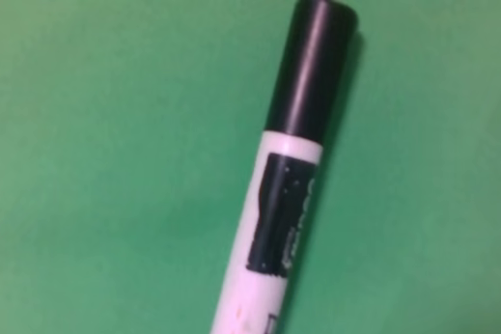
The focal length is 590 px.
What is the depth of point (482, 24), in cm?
14.9
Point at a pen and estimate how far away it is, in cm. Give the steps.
Pixel: (271, 251)
Edge pixels: (239, 227), (297, 243)
Size in the image = √((297 - 239)² + (243 - 227)²) = 60 px
Real size ≈ 1.5 cm
Distance from the camera = focal length · real size / size in the image = 590 · 1.5 / 60 = 14.8 cm
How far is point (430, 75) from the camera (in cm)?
14.9
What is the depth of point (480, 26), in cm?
14.9
